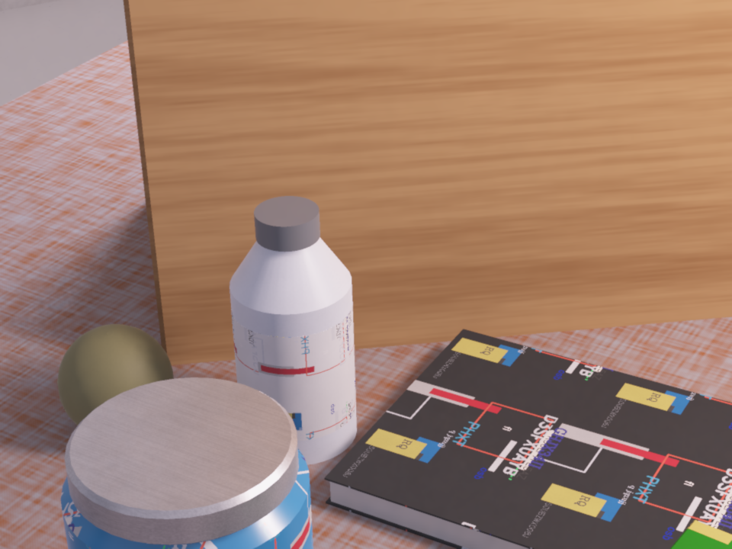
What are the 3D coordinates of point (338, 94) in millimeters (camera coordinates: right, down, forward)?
(-14, -89, 750)

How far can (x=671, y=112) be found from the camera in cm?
77.7

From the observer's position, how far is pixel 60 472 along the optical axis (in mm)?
739

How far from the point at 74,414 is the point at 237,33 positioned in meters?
0.199

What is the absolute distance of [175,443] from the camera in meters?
0.542

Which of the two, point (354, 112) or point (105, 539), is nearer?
point (105, 539)

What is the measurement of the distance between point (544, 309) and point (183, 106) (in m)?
0.228

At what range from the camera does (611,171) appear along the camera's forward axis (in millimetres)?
790

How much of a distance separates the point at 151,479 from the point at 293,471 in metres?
0.050

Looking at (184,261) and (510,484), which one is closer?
(510,484)

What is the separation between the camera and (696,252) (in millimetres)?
821

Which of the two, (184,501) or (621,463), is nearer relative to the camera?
(184,501)

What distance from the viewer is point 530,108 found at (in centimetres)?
76.6

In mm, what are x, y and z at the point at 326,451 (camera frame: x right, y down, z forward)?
(-19, 86, 740)

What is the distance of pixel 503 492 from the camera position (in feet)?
2.275

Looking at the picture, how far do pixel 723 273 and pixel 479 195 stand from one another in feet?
0.485

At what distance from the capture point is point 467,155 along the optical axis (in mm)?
776
